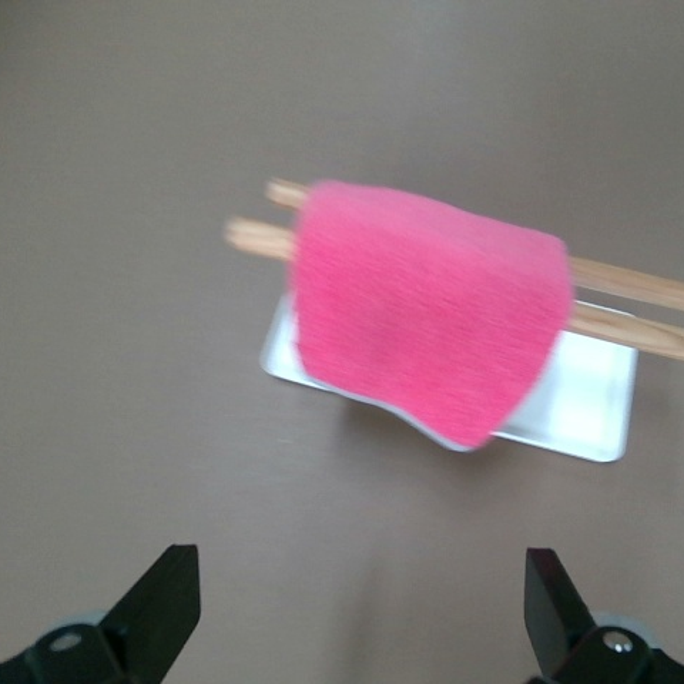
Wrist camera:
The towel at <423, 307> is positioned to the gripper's right.
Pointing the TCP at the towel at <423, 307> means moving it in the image up.
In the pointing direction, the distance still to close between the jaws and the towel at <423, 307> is 80 mm.
